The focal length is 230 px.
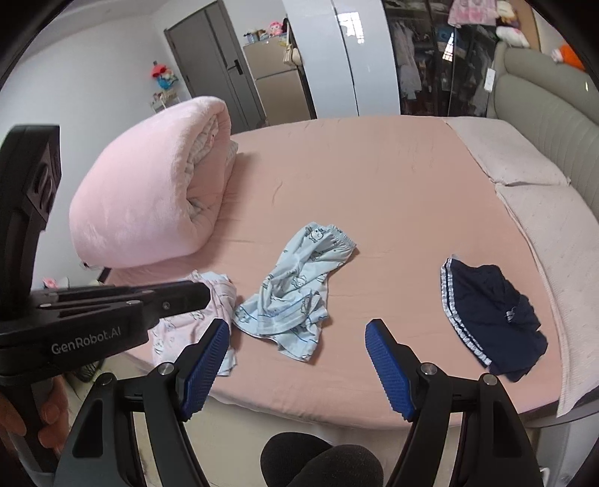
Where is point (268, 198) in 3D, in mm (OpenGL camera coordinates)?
(-110, 186, -751)

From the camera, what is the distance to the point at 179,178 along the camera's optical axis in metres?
0.513

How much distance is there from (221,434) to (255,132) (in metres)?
1.777

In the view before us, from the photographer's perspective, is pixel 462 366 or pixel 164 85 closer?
pixel 462 366

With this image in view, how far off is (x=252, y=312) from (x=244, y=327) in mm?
39

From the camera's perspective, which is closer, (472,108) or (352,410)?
(352,410)

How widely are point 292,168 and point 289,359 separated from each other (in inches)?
26.99

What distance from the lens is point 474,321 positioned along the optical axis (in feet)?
1.092

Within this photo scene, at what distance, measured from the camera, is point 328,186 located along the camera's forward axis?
0.713m

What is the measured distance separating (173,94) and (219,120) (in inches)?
79.42

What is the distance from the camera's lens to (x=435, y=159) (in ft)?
2.244

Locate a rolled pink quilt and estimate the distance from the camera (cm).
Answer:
(150,199), 49.0 cm

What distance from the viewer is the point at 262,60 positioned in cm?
140.6

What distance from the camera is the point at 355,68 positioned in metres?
1.307

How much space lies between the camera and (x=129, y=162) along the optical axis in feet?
1.586

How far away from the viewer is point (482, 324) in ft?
1.057

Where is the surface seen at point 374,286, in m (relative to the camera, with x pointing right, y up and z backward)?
(0.152, -0.067, -0.462)

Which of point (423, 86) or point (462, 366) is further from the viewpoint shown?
point (423, 86)
